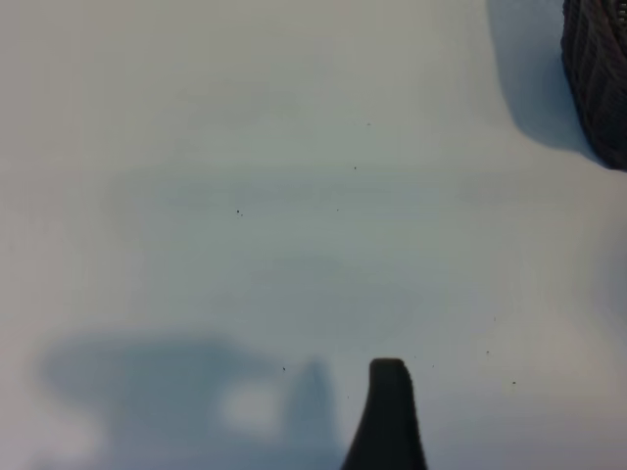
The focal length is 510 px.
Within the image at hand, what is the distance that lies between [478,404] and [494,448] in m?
0.018

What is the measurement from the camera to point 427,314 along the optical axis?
0.811 ft

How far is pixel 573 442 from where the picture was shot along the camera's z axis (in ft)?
0.730

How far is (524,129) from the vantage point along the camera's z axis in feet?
1.011

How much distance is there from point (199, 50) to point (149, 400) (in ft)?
0.709

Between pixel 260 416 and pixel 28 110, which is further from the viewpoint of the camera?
pixel 28 110

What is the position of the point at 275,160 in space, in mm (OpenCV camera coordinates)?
(-25, -35, 288)

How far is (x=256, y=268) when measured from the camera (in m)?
0.255

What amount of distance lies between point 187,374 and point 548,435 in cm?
16.2

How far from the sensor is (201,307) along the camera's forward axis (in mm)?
245

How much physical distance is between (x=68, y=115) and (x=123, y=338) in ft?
0.469

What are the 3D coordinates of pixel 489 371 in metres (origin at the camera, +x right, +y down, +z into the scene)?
(0.078, 0.069, 0.236)

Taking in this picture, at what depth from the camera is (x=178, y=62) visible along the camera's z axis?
0.322 m

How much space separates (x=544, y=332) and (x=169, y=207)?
200 millimetres

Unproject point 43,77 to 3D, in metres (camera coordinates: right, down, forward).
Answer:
(-0.168, -0.088, 0.310)

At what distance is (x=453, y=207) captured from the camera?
0.278m

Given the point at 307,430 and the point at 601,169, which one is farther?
the point at 601,169

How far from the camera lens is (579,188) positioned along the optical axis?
289mm

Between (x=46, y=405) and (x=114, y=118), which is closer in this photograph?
(x=46, y=405)

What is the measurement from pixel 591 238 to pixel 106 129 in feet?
0.907

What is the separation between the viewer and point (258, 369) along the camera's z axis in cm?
23.2
